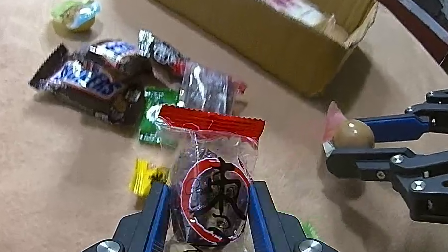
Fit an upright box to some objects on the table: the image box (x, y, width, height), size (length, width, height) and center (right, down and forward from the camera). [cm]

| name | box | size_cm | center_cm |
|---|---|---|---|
| brown candy wrapper | [81, 39, 70, 39] | [3.9, 2.5, 4.3] | [-6.9, -3.6, 18.9] |
| brown candy wrapper | [29, 44, 115, 81] | [8.2, 3.5, 3.8] | [-8.8, -3.2, 18.2] |

